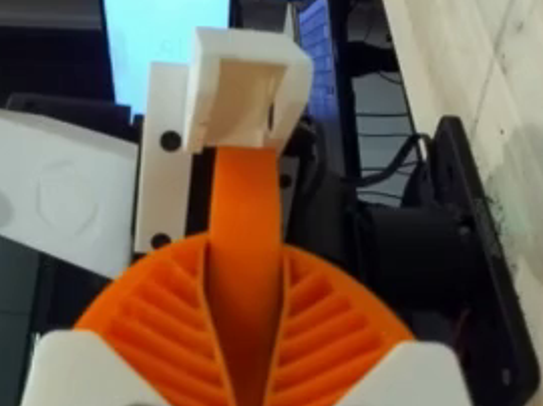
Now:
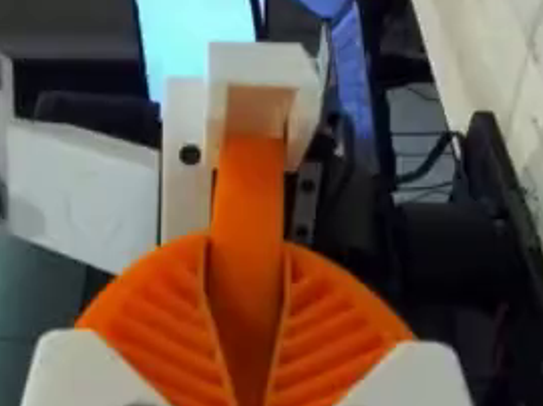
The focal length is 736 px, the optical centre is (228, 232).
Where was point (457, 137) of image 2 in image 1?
[424, 140]
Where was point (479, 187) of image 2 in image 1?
[445, 194]
